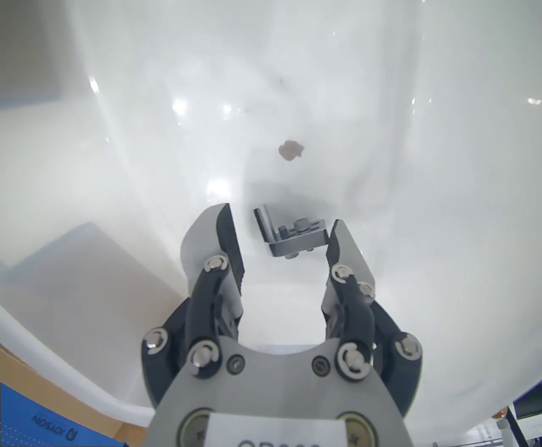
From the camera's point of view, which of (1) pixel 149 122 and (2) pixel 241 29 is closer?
(2) pixel 241 29

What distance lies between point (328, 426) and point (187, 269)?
7.8 centimetres

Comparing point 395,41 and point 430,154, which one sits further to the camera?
point 430,154

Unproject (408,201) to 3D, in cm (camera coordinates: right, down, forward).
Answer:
(8.7, -1.4, 12.2)

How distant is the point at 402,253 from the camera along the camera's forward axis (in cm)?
14.3

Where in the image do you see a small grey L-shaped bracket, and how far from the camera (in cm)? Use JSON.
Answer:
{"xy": [292, 238], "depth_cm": 12.1}

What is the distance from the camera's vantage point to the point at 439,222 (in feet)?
0.42

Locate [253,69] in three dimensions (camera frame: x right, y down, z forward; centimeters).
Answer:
(-0.7, -7.4, 9.4)

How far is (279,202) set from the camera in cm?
12.9

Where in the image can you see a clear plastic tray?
[127, 140]

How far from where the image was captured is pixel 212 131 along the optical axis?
0.361 ft

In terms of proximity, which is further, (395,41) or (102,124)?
(102,124)

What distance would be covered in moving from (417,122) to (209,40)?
10.9 cm

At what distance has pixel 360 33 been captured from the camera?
8.3 cm

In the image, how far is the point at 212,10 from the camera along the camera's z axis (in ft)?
0.27

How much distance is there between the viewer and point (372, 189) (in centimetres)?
12.0

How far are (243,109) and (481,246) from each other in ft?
0.60

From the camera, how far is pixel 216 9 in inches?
3.24

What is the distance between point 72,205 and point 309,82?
0.594ft
